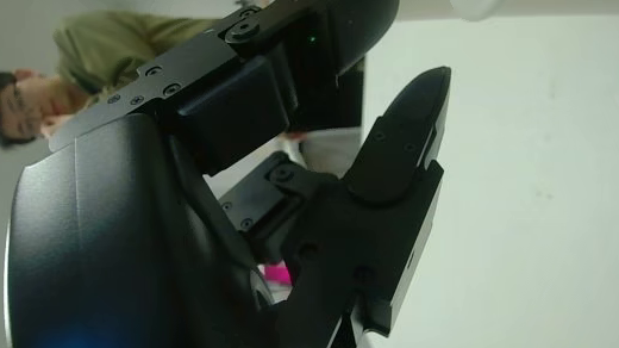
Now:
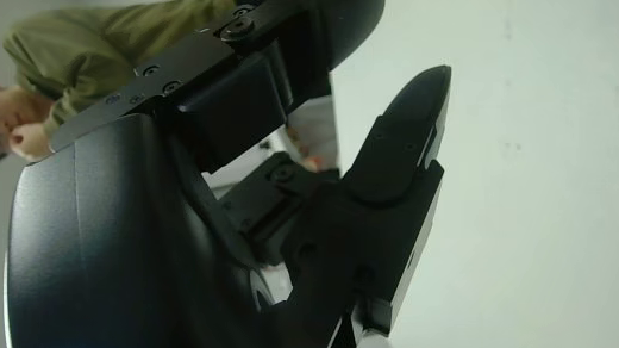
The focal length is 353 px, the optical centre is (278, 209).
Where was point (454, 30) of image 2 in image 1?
[498, 84]
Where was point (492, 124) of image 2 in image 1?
[525, 173]
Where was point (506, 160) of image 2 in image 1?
[535, 207]
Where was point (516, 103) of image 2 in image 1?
[551, 156]
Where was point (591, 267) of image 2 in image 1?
[608, 316]
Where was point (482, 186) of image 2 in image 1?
[508, 230]
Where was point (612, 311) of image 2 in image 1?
out of view
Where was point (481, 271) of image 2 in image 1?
[496, 312]
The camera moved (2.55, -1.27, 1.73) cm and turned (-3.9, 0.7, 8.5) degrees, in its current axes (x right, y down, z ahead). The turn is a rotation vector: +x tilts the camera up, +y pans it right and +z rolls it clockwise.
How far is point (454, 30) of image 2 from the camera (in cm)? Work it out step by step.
Same point in image 1: (498, 84)
Lens distortion: small
Without the rotation = (498, 84) rotated by (3.9, -0.7, -8.5) degrees = (475, 25)
Disparity in x = 475 - 454 = 21 px
Pixels from centre = 475 - 278 = 197 px
Depth = (focal length * move right - pixels from centre * move ahead) / disparity = (353 * 2.55 - 197 * 1.73) / 21 = (900.15 - 340.81) / 21 = 559.34 / 21 = 26.6 cm
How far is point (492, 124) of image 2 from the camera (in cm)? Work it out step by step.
Same point in image 1: (525, 173)
Lens distortion: small
Without the rotation = (525, 173) rotated by (3.9, -0.7, -8.5) degrees = (512, 113)
Disparity in x = 512 - 492 = 20 px
Pixels from centre = 512 - 278 = 234 px
Depth = (focal length * move right - pixels from centre * move ahead) / disparity = (353 * 2.55 - 234 * 1.73) / 20 = (900.15 - 404.82) / 20 = 495.33 / 20 = 24.8 cm
